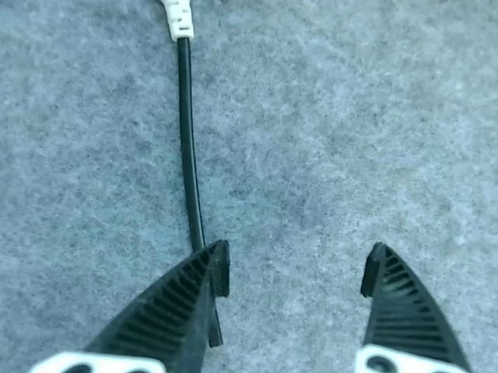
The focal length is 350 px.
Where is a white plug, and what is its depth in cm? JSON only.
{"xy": [180, 19], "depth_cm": 15.4}
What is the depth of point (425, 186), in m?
0.154
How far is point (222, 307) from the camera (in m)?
0.145
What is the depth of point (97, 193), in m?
0.148
